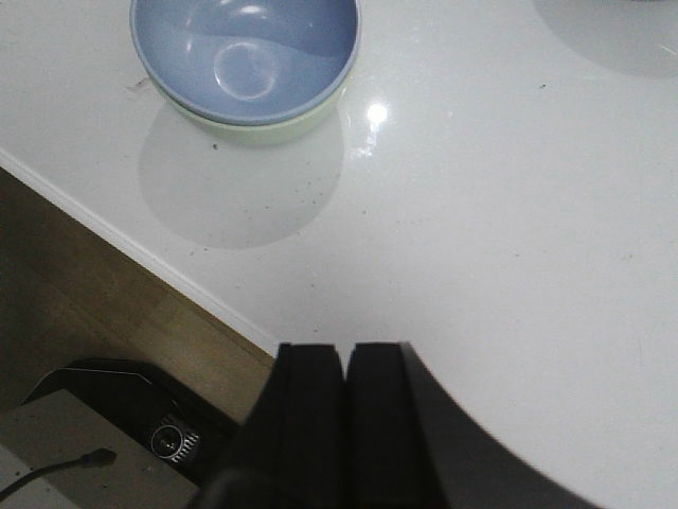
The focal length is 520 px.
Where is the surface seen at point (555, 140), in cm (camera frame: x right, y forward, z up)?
(15.8, 37.7, 7.3)

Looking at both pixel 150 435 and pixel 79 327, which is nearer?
pixel 150 435

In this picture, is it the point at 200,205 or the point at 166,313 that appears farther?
the point at 166,313

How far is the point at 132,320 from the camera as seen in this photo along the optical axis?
3.646ft

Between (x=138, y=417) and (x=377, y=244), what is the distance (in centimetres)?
76.5

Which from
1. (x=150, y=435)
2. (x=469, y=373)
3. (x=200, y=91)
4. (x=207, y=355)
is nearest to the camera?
(x=469, y=373)

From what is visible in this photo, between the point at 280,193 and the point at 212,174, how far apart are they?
1.92 inches

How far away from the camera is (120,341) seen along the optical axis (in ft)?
3.598

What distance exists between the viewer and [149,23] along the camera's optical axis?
32.0cm

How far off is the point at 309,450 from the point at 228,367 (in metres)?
1.052

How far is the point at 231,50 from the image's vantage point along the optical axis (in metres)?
0.371

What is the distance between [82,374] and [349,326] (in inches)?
32.49

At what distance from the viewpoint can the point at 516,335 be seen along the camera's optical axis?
0.330 m

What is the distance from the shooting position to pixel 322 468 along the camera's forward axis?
76 mm

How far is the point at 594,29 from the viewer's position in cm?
41.1

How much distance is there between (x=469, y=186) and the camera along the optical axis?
1.192ft

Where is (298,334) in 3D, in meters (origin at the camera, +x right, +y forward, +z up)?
(-0.023, 0.325, -0.058)

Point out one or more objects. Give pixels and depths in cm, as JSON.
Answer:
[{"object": "green bowl", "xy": [278, 126], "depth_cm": 30.6}]
